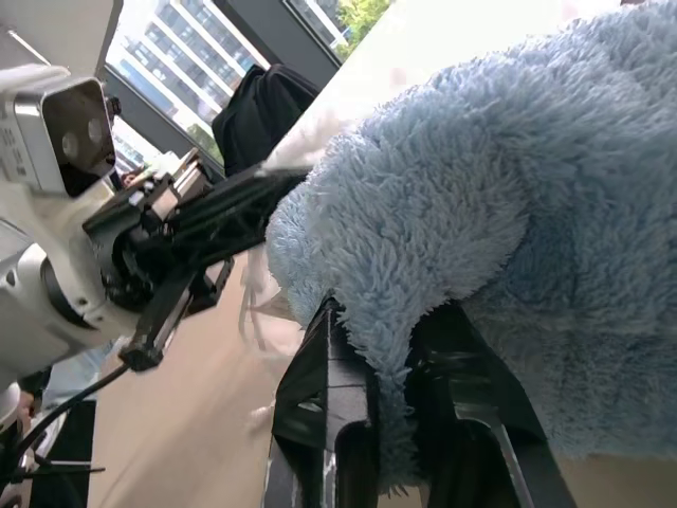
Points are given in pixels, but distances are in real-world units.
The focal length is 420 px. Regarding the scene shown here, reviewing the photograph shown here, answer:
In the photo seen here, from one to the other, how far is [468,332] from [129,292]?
0.457 ft

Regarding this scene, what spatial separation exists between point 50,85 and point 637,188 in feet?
0.544

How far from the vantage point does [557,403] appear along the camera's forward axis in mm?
89

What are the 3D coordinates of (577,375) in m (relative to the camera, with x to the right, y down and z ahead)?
(0.049, 0.024, 0.083)

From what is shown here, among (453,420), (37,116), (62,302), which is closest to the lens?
(453,420)

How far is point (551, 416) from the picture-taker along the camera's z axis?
9.1 cm

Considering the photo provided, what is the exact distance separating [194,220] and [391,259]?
0.111 metres

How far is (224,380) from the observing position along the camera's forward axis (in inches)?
13.72

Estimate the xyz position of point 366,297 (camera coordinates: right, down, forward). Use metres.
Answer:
(0.005, 0.007, 0.065)

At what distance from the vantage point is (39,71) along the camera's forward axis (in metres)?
0.145

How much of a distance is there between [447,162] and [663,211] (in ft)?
0.104

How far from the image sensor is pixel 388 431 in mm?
64

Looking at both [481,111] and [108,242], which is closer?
[481,111]

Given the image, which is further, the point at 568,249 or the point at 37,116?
the point at 37,116

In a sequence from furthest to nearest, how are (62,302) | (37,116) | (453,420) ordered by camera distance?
(62,302)
(37,116)
(453,420)

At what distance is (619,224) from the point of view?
64mm

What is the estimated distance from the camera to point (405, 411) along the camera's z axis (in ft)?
0.209

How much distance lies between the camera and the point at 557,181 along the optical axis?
0.065 metres

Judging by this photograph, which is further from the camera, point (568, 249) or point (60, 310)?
point (60, 310)

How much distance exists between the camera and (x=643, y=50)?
6.4 centimetres

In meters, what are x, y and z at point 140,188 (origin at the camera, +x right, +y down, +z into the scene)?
(-0.073, -0.025, 0.157)

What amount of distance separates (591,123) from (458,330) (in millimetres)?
37

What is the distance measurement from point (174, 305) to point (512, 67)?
0.402 feet
